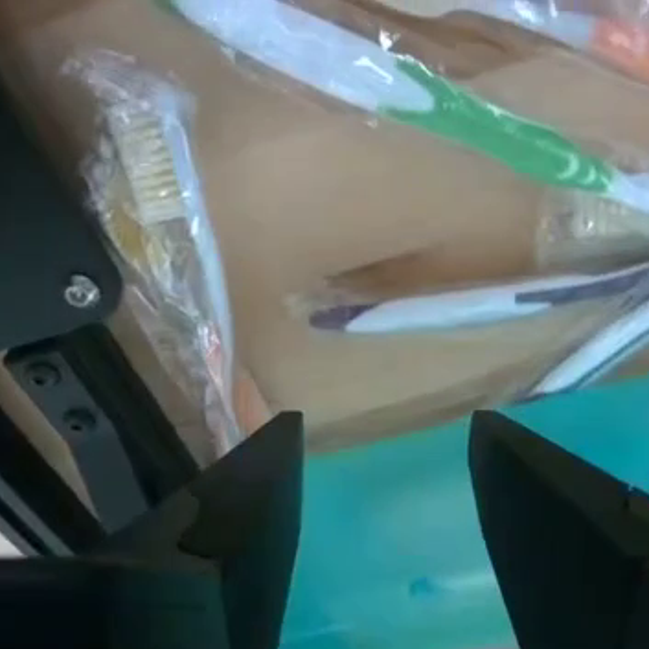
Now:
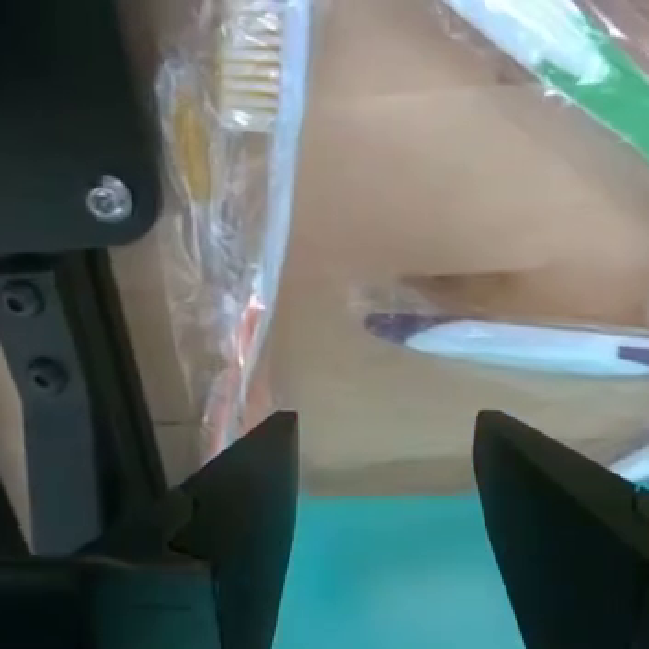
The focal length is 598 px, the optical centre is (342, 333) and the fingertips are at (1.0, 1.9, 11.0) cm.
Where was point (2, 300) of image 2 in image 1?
[29, 379]
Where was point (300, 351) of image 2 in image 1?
[267, 353]
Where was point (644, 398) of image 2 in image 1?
[553, 322]
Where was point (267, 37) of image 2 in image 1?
[158, 154]
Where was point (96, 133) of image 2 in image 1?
[57, 248]
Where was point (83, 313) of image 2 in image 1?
[91, 371]
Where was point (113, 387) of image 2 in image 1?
[130, 415]
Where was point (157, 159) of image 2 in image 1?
[108, 252]
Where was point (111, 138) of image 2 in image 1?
[69, 248]
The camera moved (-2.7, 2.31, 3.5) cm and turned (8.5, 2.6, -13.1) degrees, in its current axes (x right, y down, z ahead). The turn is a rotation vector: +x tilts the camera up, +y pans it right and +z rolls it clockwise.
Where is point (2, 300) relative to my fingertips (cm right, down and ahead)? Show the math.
In image 1: (29, 379)
Lens distortion: small
With the camera's turn undone = (29, 379) rotated by (-8.5, -2.6, 13.1) degrees = (-24, 392)
Parallax in y = 392 − 300 = 92 px
Pixels from centre = 392 − 333 = 59 px
Depth = (focal length × move down − pixels from centre × move ahead) / parallax = (598 × 2.31 − 59 × 3.5) / 92 = (1381.38 − 206.5) / 92 = 1174.88 / 92 = 12.8 cm
Right of the camera = (x − centre x) × depth / focal length = (2 − 342) × 12.8 / 598 = -7.3 cm
Down from the camera = (y − centre y) × depth / focal length = (300 − 333) × 12.8 / 598 = -0.7 cm
From the fingertips = (right, down, depth) − fingertips = (-7.3, -0.7, 12.8) − (1.0, 1.9, 11.0) = (-8.3, -2.6, 1.8) cm
If I closed now, would that point be between the fingertips? no
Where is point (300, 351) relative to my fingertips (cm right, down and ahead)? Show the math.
In image 1: (267, 353)
Lens distortion: small
With the camera's turn undone = (267, 353) rotated by (-8.5, -2.6, 13.1) degrees = (225, 421)
Parallax in x = 225 − 300 = -75 px
Pixels from centre = 225 − 342 = -117 px
Depth = (focal length × move right − pixels from centre × move ahead) / parallax = (598 × (-2.7) − (-117) × 3.5) / (-75) = (-1614.6 − (-409.5)) / (-75) = -1205.1 / (-75) = 16.1 cm
Right of the camera = (x − centre x) × depth / focal length = (300 − 342) × 16.1 / 598 = -1.1 cm
Down from the camera = (y − centre y) × depth / focal length = (351 − 333) × 16.1 / 598 = 0.5 cm
From the fingertips = (right, down, depth) − fingertips = (-1.1, 0.5, 16.1) − (1.0, 1.9, 11.0) = (-2.1, -1.4, 5.1) cm
If I closed now, would that point be between the fingertips? no
